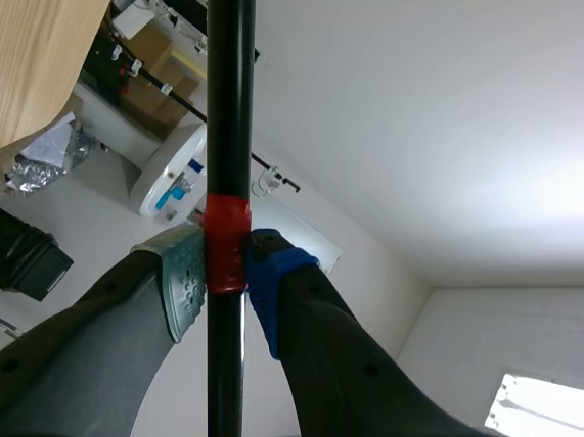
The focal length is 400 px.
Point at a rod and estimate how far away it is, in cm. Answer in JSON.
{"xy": [230, 13], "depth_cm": 10.2}
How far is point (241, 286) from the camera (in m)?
0.125
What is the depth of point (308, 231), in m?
2.611
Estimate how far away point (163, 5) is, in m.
1.658
